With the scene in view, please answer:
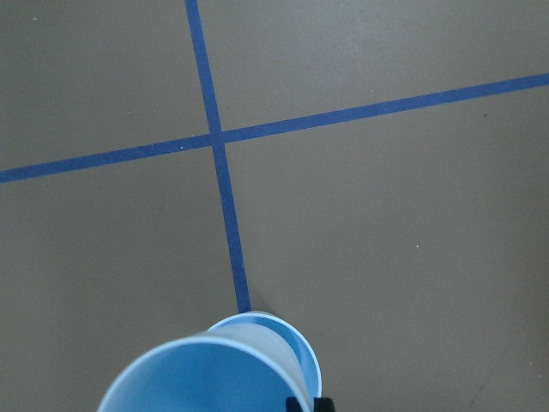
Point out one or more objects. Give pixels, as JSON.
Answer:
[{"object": "held cup", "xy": [196, 378]}]

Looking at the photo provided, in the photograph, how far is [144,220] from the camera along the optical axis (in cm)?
31.2

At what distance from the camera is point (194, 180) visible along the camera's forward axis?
31.3 cm

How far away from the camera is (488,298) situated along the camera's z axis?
316 mm

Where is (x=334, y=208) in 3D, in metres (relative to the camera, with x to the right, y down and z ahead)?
(0.048, 0.003, 0.318)

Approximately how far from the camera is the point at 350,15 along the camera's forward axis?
0.33 m

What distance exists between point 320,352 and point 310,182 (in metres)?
0.13

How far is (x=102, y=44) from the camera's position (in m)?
0.32

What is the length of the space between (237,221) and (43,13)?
0.765ft

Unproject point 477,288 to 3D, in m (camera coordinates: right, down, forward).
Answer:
(0.162, 0.068, 0.317)

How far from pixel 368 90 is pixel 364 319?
184 mm

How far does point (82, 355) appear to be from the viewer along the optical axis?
301 millimetres

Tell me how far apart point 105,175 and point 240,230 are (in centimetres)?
11.5

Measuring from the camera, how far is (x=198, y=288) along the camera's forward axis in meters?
0.31

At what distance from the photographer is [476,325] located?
31.5 centimetres
